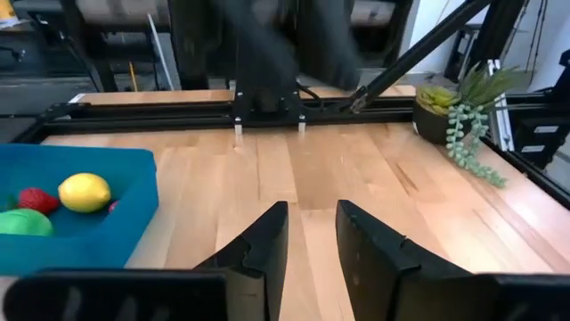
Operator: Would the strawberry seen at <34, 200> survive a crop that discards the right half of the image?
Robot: Yes
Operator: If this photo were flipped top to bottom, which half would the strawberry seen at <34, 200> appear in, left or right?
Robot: Left
